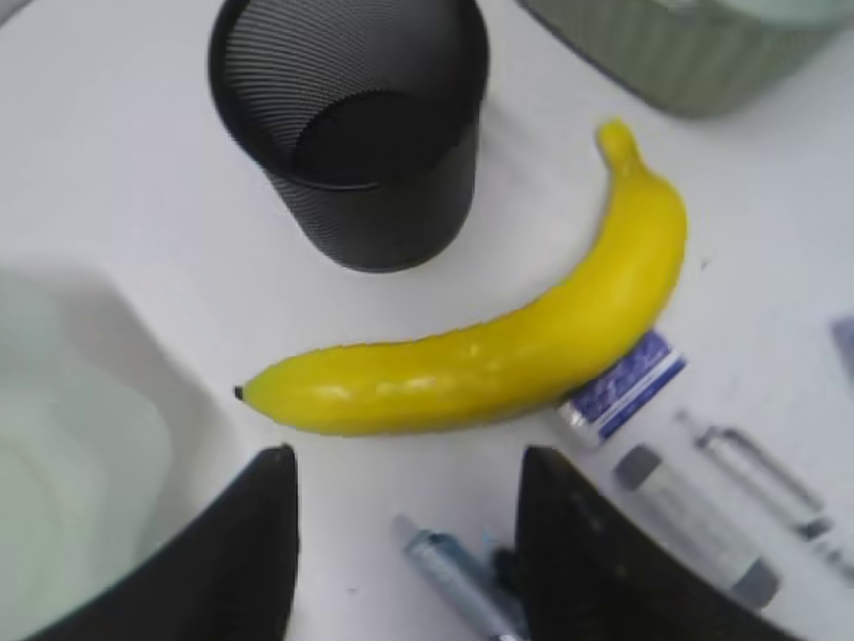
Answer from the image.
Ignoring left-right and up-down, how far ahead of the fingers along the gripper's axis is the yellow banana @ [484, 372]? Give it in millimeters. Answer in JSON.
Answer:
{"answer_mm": 123}
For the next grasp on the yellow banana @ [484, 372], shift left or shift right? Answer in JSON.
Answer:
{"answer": "right"}
